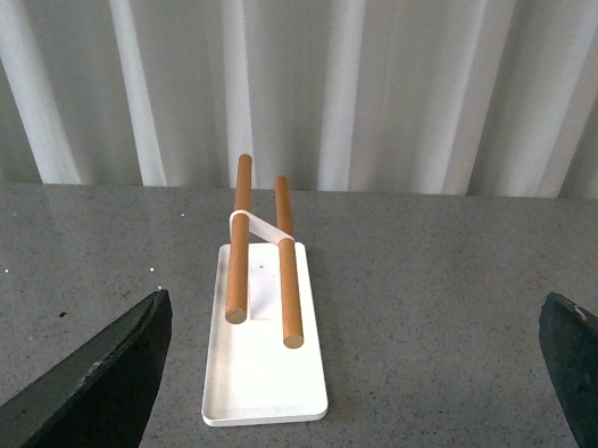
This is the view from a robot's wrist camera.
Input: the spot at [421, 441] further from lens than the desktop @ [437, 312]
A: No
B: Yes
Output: A
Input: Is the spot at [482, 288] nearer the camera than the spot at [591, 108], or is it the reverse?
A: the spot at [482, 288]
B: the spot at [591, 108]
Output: A
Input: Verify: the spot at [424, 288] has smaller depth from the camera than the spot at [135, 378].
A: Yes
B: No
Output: B
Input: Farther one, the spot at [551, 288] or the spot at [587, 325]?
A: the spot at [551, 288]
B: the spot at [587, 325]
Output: A
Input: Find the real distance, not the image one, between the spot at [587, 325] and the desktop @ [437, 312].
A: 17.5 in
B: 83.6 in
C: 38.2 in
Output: A
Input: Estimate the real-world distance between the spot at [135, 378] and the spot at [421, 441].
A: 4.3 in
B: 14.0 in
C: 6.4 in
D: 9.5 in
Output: B
